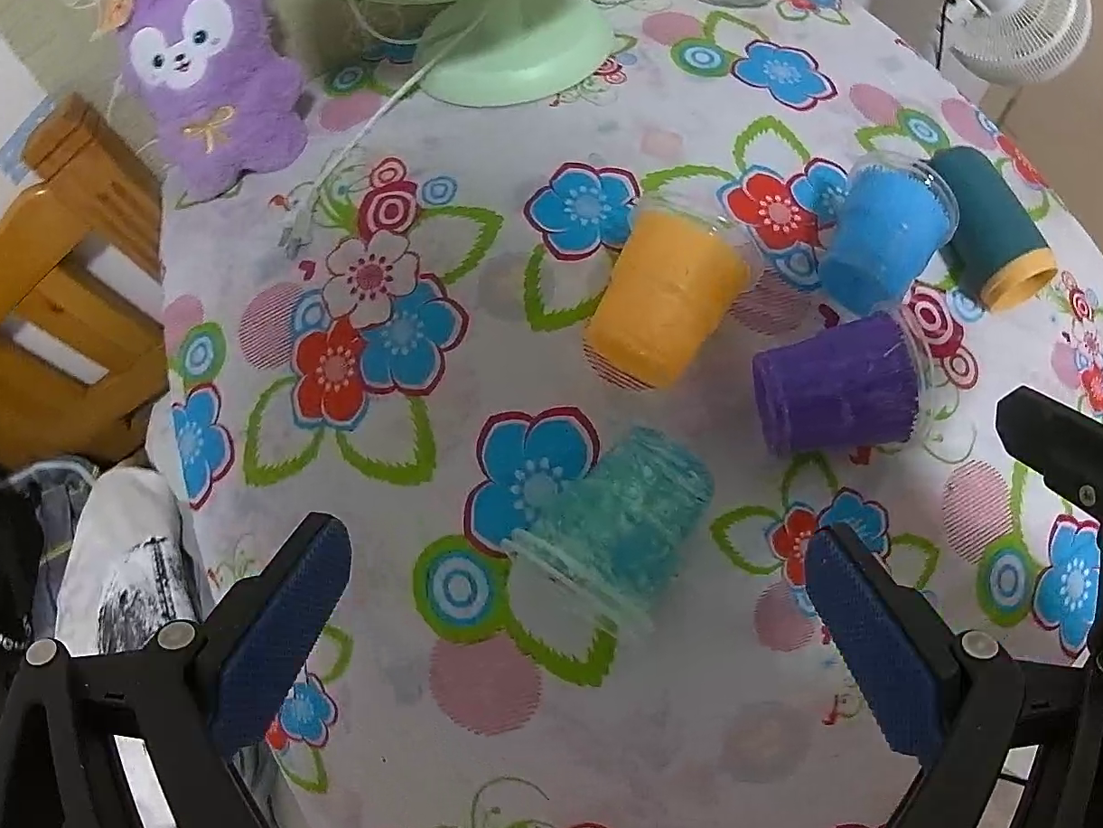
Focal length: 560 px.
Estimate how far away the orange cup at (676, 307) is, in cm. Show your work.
Physical size: about 6.1 cm
Edge pixels: (610, 273), (716, 329)
Size in the image = sqrt((716 - 610)^2 + (329 - 273)^2) = 120 px
Depth = focal length * physical size / size in the image = 560 * 6.1 / 120 = 28.5 cm
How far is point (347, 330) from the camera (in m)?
0.337
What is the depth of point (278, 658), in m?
0.076
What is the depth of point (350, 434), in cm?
30.9
